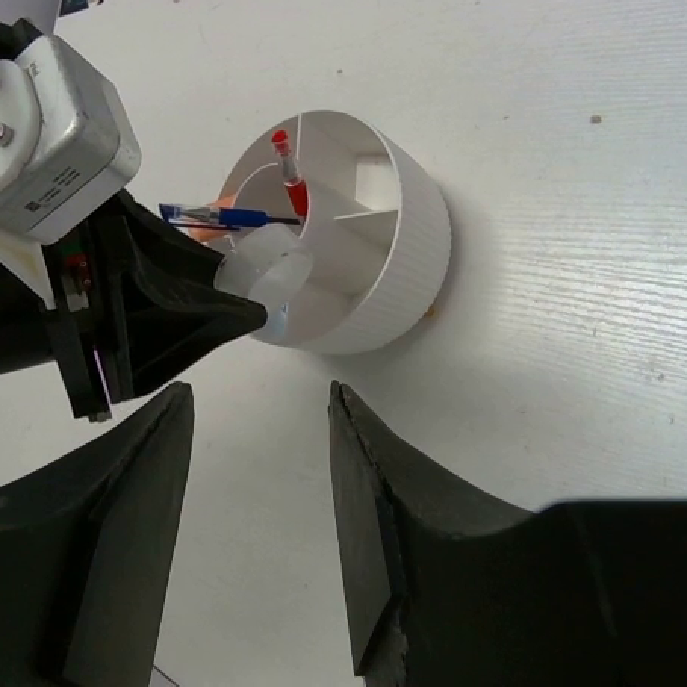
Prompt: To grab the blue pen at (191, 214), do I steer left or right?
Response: left

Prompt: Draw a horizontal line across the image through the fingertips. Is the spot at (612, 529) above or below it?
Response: below

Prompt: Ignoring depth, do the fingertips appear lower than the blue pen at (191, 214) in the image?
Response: yes

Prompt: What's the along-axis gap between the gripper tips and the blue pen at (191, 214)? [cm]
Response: 19

